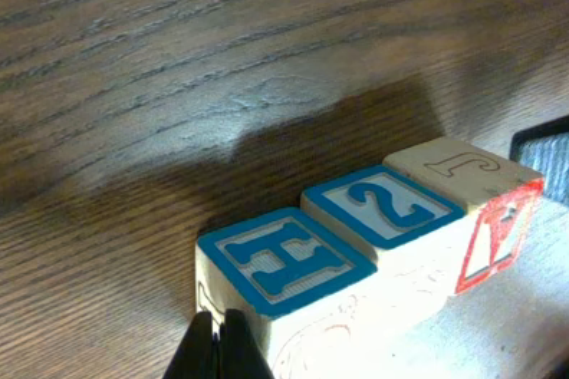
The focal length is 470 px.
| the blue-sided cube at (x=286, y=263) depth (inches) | 3.9 |
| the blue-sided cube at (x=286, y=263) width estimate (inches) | 1.3 |
